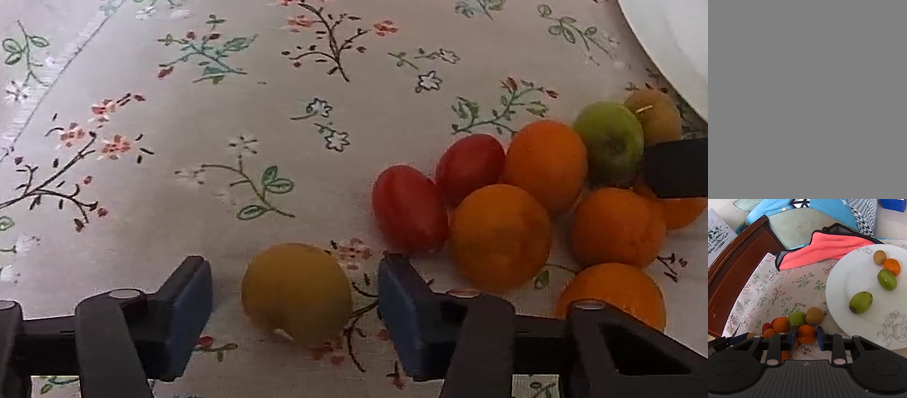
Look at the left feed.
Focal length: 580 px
How wide do my fingers need to spread to hold the yellow-brown fruit at pixel (296, 292)? Measure in cm. Round it.

Approximately 3 centimetres.

How far into the scene is the yellow-brown fruit at pixel (296, 292), counting from the camera? Measure in cm. Round it.

Approximately 15 centimetres.

